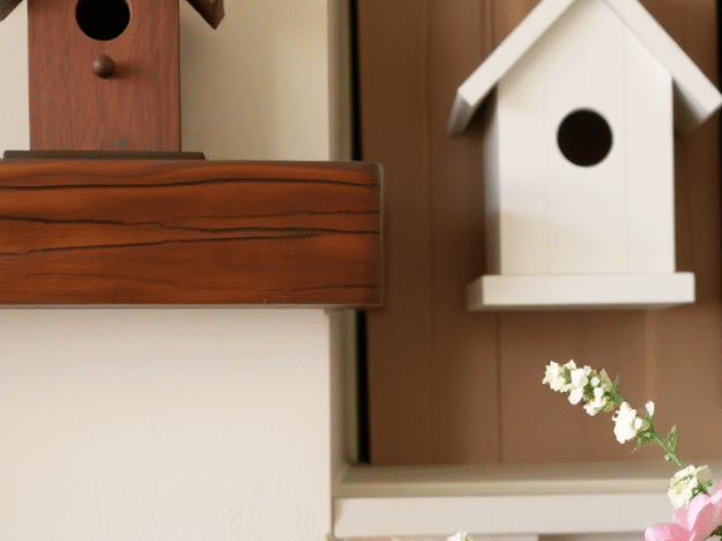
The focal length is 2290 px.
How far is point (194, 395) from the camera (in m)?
1.289
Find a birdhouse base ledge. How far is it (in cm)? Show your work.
Location: (581, 290)
Opposite edges: (466, 291), (694, 289)
Size in pixels = sqrt((694 - 466)^2 + (291 - 289)^2) = 228 px
Physical size ≈ 14.1 cm
Distance from the camera = focal length * physical size / size in pixels = 2290 * 14.1 / 228 = 141.6 cm
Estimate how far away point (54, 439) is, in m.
1.283
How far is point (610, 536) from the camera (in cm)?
133.5
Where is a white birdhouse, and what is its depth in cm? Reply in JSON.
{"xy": [582, 150], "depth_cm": 145.6}
